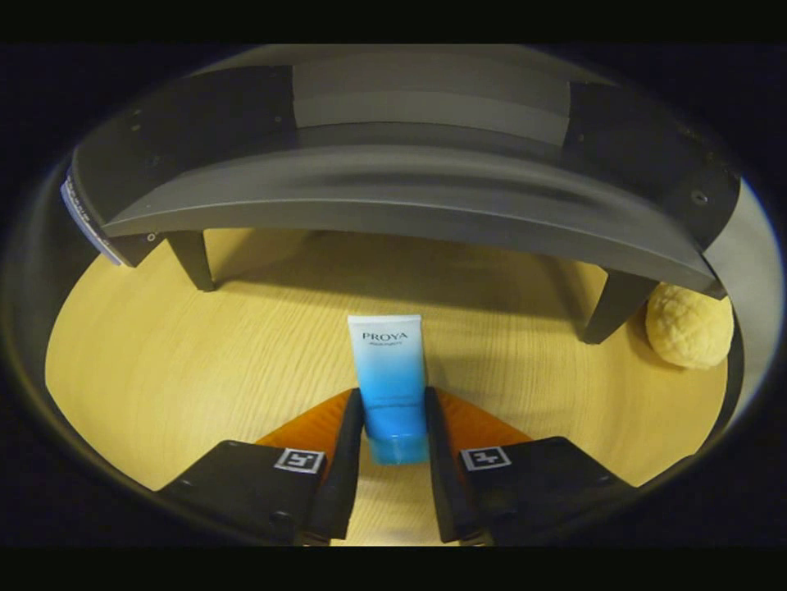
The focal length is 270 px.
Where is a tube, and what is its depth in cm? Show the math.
Position in the image: (388, 382)
Endpoints: (360, 391), (426, 386)
Size in the image = √((426 − 360)² + (391 − 386)²) = 66 px
Actual size ≈ 3.4 cm
Depth = focal length × actual size / size in the image = 270 × 3.4 / 66 = 13.9 cm
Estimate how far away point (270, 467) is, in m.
0.07
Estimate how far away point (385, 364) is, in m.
0.13
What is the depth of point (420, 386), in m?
0.13
